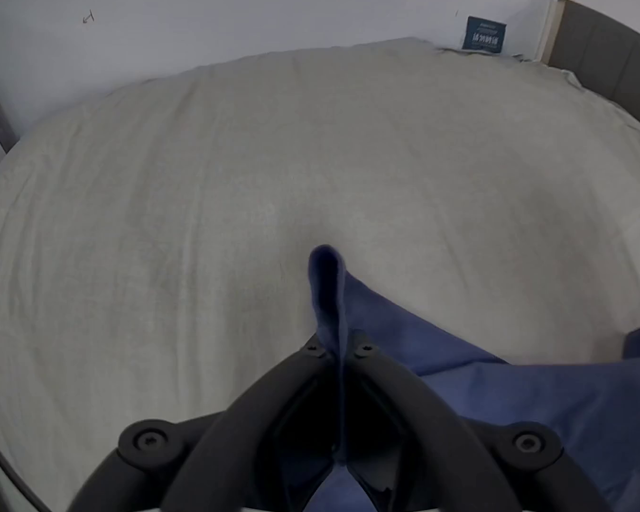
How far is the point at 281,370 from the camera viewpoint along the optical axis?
0.277 ft

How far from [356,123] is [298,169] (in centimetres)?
11.7

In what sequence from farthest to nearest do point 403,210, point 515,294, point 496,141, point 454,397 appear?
point 496,141 > point 403,210 > point 515,294 > point 454,397

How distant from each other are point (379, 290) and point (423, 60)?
57.7cm

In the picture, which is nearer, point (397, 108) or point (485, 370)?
point (485, 370)

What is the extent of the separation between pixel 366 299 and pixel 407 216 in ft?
0.316

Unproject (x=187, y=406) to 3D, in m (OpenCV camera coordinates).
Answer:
(-0.097, 0.112, 0.165)

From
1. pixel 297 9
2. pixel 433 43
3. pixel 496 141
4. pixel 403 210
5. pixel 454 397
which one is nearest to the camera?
pixel 454 397

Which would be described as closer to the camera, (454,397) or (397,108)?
(454,397)

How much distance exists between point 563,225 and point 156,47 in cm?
100.3

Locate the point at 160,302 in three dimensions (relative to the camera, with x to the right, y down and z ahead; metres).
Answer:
(-0.136, 0.043, 0.206)

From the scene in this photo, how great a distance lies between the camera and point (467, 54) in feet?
1.762

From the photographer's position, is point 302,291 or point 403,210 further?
point 403,210

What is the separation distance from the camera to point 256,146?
1.012ft

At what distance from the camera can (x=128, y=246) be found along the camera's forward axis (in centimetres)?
23.6

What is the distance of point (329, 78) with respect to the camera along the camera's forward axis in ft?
1.371

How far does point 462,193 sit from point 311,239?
167 millimetres

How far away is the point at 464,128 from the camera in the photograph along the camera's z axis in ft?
1.037

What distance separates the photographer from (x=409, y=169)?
275 millimetres

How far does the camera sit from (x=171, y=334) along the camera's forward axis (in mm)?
192

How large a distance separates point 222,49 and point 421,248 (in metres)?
0.777

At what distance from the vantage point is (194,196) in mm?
268

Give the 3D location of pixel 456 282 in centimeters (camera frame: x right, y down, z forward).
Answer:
(11.2, 2.5, 20.5)
